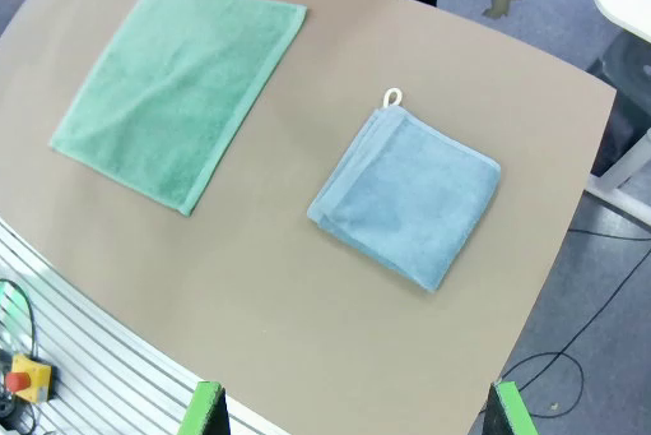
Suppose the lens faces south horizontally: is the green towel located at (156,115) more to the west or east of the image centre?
East.
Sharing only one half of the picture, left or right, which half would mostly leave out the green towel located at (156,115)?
Right.
